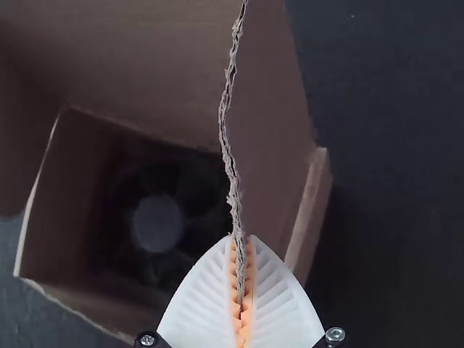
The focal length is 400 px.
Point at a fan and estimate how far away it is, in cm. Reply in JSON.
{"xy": [156, 221], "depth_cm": 27.0}
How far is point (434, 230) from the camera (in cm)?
24.5
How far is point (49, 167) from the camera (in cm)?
24.1
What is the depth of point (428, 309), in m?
0.23
